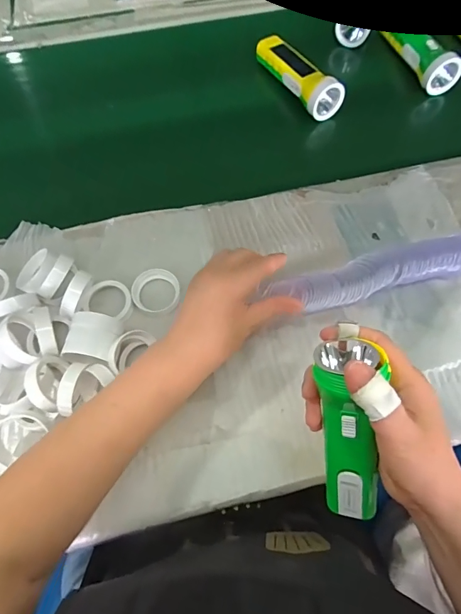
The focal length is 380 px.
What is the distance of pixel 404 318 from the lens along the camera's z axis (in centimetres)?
42.8

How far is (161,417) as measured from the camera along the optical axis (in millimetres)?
323

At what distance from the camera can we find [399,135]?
65.2 cm

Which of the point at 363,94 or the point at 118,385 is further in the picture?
the point at 363,94

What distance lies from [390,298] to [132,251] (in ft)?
1.021

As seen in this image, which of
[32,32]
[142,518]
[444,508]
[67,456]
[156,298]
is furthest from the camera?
[32,32]

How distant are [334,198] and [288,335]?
202mm

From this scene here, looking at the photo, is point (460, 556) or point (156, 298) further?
point (156, 298)

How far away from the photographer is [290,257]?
0.456 meters

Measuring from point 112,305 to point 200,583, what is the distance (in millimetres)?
289

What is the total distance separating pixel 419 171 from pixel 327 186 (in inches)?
5.07

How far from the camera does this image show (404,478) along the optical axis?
0.254 m

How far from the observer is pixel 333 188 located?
0.506m

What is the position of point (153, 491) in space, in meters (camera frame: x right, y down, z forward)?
(-0.072, 0.172, 0.356)

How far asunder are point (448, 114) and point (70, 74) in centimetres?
62.5

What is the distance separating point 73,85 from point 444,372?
26.80 inches

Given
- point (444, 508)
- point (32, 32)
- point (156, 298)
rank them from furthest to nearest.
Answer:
point (32, 32) > point (156, 298) > point (444, 508)

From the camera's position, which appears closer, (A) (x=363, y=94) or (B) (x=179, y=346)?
(B) (x=179, y=346)

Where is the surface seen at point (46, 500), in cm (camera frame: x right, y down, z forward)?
(-13.2, 13.9, 27.4)

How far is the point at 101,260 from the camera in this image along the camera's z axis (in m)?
0.458

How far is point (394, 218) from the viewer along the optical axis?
484 millimetres

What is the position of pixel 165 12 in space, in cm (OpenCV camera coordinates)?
(-11.6, -52.4, 67.8)

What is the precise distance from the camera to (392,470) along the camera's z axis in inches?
10.11
